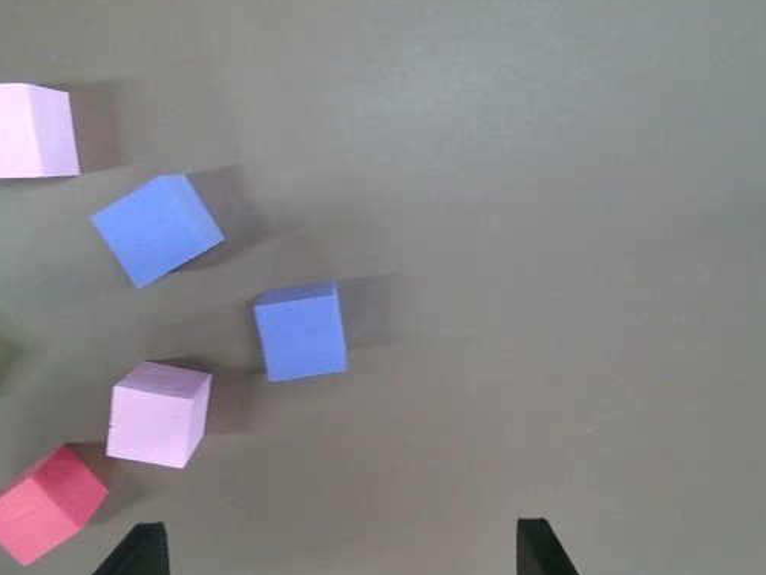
distance left right from fingers to the pink block @ (x=8, y=129)? (in centimeters) Count right as positive. -> -24.2
For the next grasp on the pink foam cube @ (x=158, y=416), shift left or shift right? -> left
What advance is still needed to bring the fingertips level with the pink foam cube @ (x=158, y=416)? (in centimeters) -> 29.0
How far forward must the end effector still travel before its fingertips draw even with the pink block @ (x=8, y=129)? (in centimeters) -> 25.9
